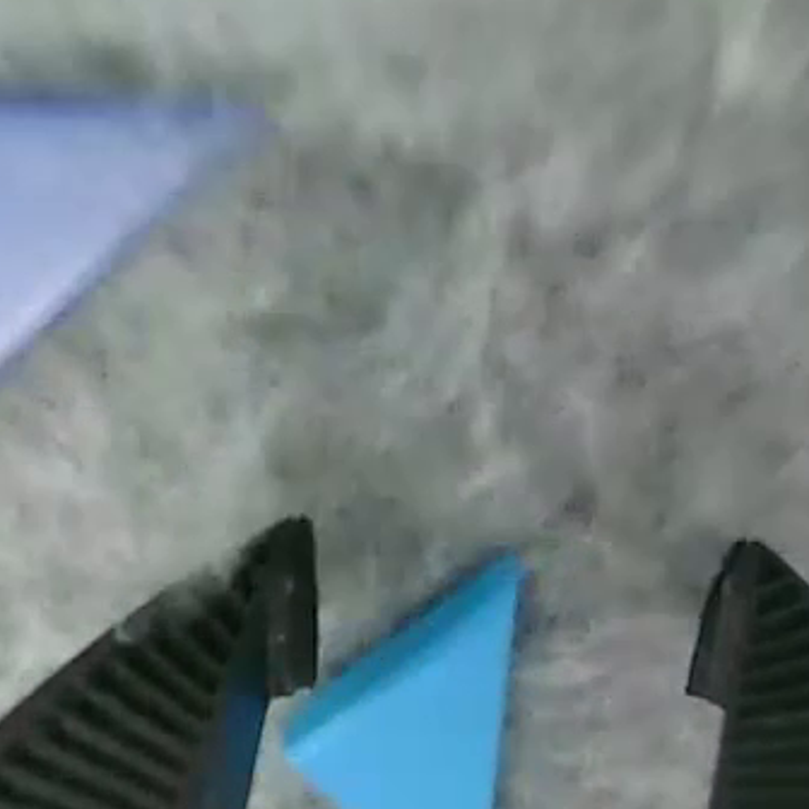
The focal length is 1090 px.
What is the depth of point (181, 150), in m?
0.100
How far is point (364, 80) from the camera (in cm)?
10.3
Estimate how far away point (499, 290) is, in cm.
11.0
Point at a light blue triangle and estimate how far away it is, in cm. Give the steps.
Position in the image: (398, 737)
Edges: (299, 709), (500, 733)
Span in pixels = sqrt((500 - 299)**2 + (733 - 709)**2) = 202 px
Actual span ~ 2.4 cm
Distance from the camera = focal length * actual span / span in pixels = 1090 * 2.4 / 202 = 13.0 cm
